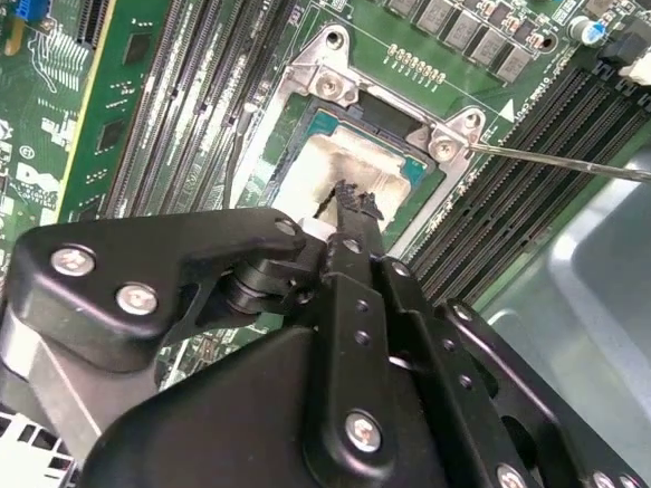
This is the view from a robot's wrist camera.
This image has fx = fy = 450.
How far does the camera sit from the surface at (480,216)? Use cm. Number only. 17.8
Could you estimate how far the surface at (188,233) is from the camera? Use cm. Number only. 9.0
how about the surface at (346,287), is it farther than 20 centimetres from the camera no
